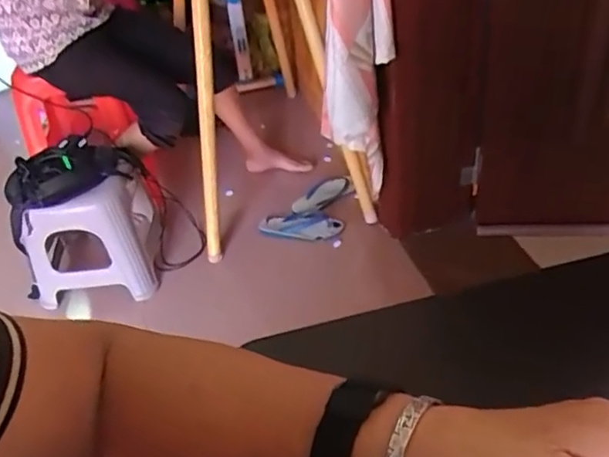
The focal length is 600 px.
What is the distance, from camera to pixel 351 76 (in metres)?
1.27

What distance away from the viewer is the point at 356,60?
126.0cm

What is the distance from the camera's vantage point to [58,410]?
34.9cm

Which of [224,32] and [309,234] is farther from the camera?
[224,32]

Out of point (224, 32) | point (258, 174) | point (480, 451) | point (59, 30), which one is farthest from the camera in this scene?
point (224, 32)

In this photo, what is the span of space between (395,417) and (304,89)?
2234 mm

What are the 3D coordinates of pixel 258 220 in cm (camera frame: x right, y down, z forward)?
(-13.8, -2.5, 181.1)

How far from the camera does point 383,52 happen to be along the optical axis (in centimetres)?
128.6

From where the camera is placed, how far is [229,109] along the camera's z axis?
1959 mm

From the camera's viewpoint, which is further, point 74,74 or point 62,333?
point 74,74

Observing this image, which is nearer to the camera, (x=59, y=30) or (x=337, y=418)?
(x=337, y=418)

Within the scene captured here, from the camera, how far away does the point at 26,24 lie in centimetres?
146.6

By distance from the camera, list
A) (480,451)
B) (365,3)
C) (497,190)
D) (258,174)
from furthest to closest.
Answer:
(258,174)
(497,190)
(365,3)
(480,451)

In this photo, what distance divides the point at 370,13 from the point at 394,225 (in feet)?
2.51

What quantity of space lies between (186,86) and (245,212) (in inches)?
16.60

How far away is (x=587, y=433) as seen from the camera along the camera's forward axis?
0.24 metres

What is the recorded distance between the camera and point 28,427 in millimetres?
342

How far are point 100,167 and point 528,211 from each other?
3.700 feet

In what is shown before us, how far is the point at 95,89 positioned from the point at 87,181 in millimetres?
328

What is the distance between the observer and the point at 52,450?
1.149ft

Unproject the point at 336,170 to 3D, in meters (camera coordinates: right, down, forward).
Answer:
(0.105, -0.191, 1.982)

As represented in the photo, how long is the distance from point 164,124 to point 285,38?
2.778ft

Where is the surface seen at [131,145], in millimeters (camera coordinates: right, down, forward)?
(-486, -233, 1679)
